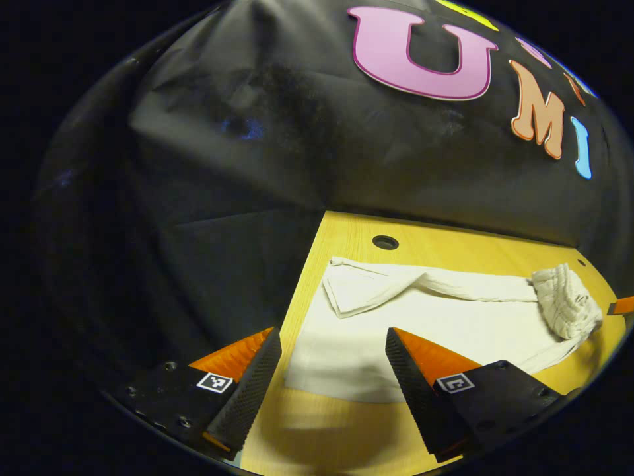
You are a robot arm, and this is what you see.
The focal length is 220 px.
### Which sits in front relative to the camera, point (457,367) or point (362,297)?
point (457,367)

### Depth to point (453,355), please. (Unit: cm) Leave out the unit.
8.2

### Find the distance between point (279,98) and the camera. (Unit: cm) Leave out the unit.
31.4

### Would you say point (166,251) sits under 30 cm away from the camera?
no

### I'd like the distance from the camera to point (244,206). (Unit: cm) Leave out the unit.
45.7

### Range to point (270,154), in cm? Leave out the unit.
39.1

### Estimate the distance that separates point (279,98) and point (362,297). (Unit: cm) Leave out the unit.
40.8

